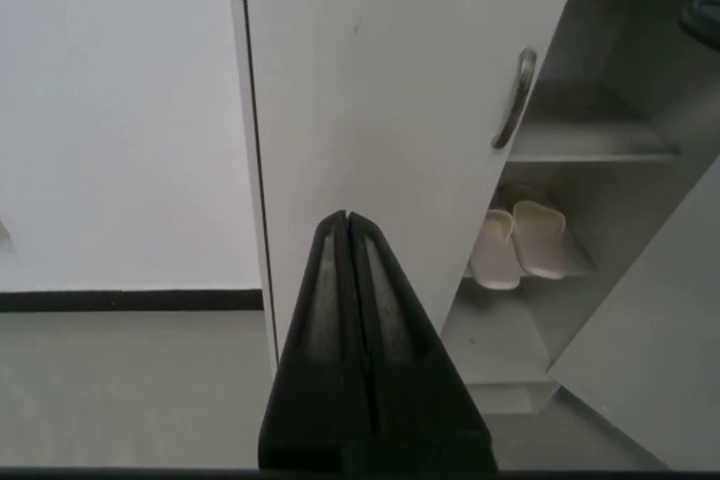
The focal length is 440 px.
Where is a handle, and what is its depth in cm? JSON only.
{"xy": [502, 139], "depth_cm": 38.6}
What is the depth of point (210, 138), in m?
0.681
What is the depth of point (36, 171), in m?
0.718
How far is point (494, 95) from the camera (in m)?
0.361
